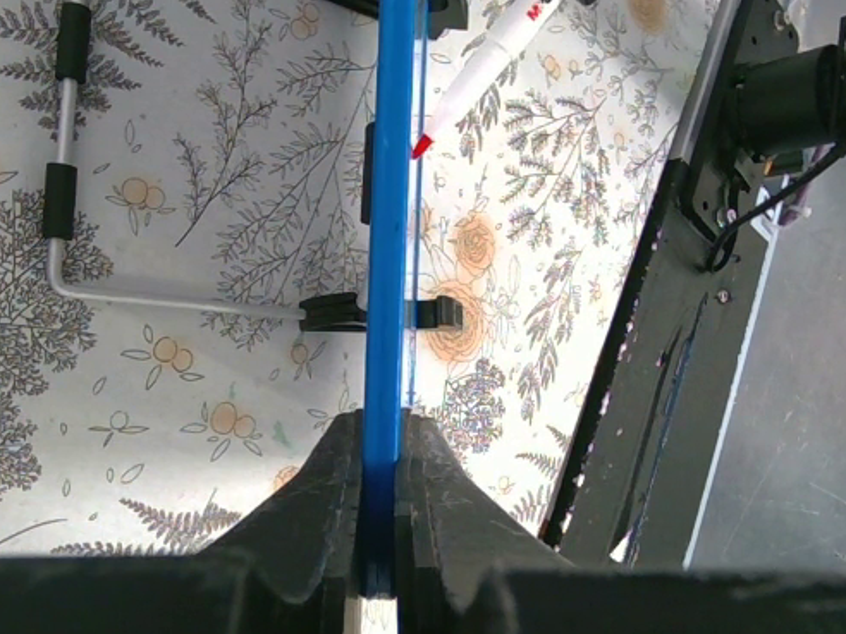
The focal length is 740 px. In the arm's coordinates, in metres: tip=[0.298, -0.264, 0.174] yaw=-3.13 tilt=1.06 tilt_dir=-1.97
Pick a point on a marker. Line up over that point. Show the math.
Marker: pixel (511, 33)
Going straight down, the gripper lands at: (146, 409)
Gap right in the picture ~ 0.044 m
Gap up in the picture ~ 0.099 m
Picture right, in the arm's axes = (cos(yaw), sin(yaw)) = (cos(-3.13), sin(-3.13)) = (-1.000, -0.012)
Picture up, in the arm's axes = (-sin(yaw), cos(yaw)) = (0.012, -1.000)
Move = gap right * picture right + gap up * picture up = 0.044 * (-1.000, -0.012) + 0.099 * (0.012, -1.000) = (-0.043, -0.100) m
Goal = tip + move = (0.298, -0.264) + (-0.043, -0.100) = (0.255, -0.364) m
Length of the move = sqrt((-0.043)**2 + (-0.100)**2) = 0.109 m
Already lined up (within 0.02 m)? 0.109 >= 0.02, so no
